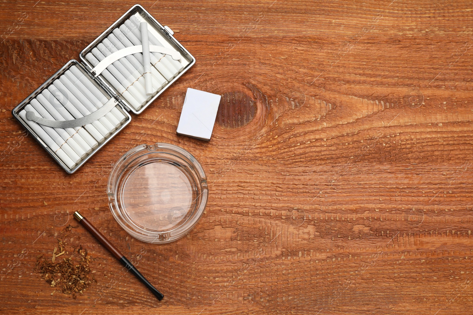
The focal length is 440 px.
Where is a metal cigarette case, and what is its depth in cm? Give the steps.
Pixel: (105, 85)
Edge pixels: (36, 139), (171, 29)
Apparent span = √((171 - 36)² + (139 - 29)²) = 174 px
True span ≈ 19.4 cm
Distance = focal length × true span / apparent span = 440 × 19.4 / 174 = 49.1 cm
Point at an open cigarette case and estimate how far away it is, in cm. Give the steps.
Pixel: (103, 88)
Edge pixels: (39, 141), (172, 31)
Apparent span = √((172 - 39)² + (141 - 31)²) = 173 px
True span ≈ 19.2 cm
Distance = focal length × true span / apparent span = 440 × 19.2 / 173 = 48.8 cm
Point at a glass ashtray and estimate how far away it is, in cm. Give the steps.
Pixel: (157, 192)
Edge pixels: (114, 165), (199, 218)
Apparent span = √((199 - 114)² + (218 - 165)²) = 100 px
True span ≈ 11.4 cm
Distance = focal length × true span / apparent span = 440 × 11.4 / 100 = 50.2 cm
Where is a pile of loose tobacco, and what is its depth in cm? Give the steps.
Pixel: (66, 268)
Edge pixels: (52, 253), (84, 290)
Apparent span = √((84 - 52)² + (290 - 253)²) = 49 px
True span ≈ 5.4 cm
Distance = focal length × true span / apparent span = 440 × 5.4 / 49 = 48.5 cm
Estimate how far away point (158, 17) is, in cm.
50.9
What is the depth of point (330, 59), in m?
0.519
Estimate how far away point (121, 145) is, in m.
0.498
